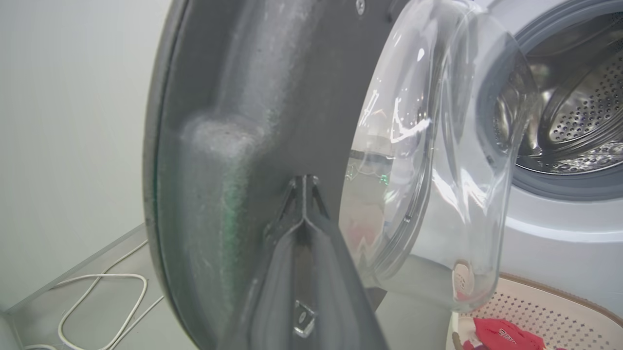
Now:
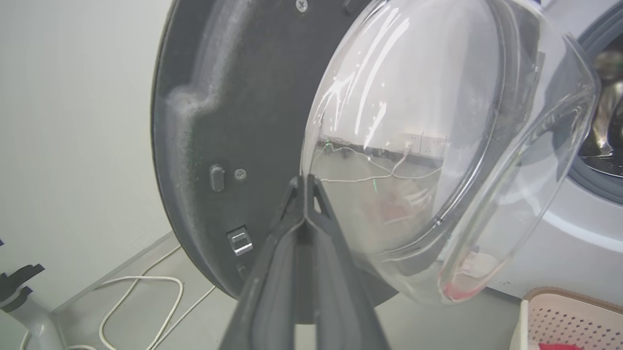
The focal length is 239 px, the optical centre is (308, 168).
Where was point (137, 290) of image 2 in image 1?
[99, 288]
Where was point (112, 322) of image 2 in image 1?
[71, 320]
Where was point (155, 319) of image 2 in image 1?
[117, 315]
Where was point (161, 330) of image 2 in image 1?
[124, 326]
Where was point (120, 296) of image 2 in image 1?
[80, 295]
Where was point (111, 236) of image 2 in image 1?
[70, 232]
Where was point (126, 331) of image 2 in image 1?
[86, 328]
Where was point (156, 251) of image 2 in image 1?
[119, 249]
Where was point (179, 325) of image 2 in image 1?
[142, 320]
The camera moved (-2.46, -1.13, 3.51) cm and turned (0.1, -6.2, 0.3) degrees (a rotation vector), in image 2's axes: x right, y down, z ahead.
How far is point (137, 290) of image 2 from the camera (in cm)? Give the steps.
Match in image 1: (99, 288)
Lens distortion: too large to triangulate
Depth ≈ 72.7 cm
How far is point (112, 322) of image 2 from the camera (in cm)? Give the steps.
Match in image 1: (71, 320)
Lens distortion: too large to triangulate
Depth ≈ 64.0 cm
